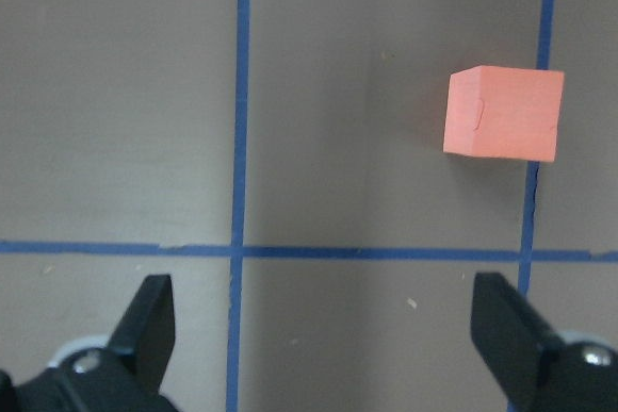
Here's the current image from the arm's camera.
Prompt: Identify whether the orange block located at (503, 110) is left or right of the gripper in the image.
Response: right

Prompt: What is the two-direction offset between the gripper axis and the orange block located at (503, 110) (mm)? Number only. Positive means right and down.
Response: [134, -39]

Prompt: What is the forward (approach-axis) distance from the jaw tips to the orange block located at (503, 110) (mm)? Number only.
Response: 199

